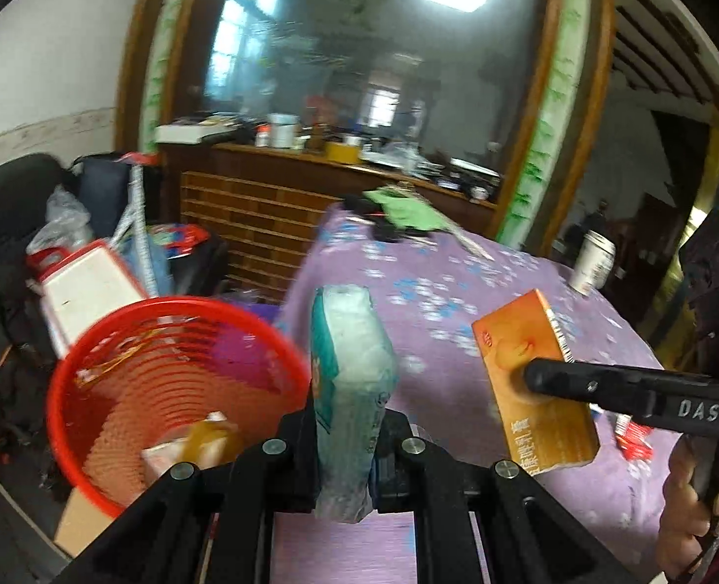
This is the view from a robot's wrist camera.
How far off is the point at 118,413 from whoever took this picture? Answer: 0.198 meters
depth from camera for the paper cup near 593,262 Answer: 0.666 meters
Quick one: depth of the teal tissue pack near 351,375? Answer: 0.062 meters
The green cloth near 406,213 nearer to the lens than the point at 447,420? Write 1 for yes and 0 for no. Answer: 0
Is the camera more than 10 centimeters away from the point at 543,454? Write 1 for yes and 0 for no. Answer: 1
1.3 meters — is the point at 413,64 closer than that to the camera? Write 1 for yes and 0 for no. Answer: 1
